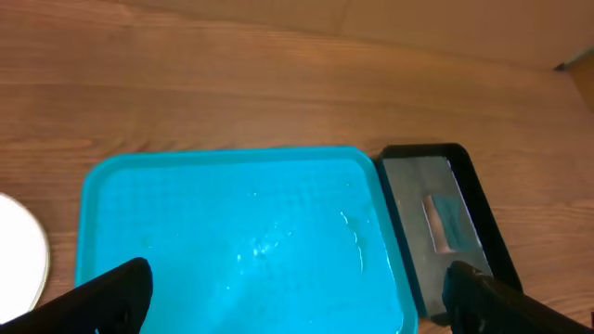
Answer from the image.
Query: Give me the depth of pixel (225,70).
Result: 50.2 cm
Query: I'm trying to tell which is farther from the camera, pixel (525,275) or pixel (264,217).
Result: pixel (525,275)
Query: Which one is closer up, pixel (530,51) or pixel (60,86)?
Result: pixel (60,86)
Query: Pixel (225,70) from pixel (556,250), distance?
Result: 70.0 cm
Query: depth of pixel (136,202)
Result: 38.0 cm
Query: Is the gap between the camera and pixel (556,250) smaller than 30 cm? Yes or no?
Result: no
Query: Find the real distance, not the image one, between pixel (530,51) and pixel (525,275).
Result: 55.9 cm
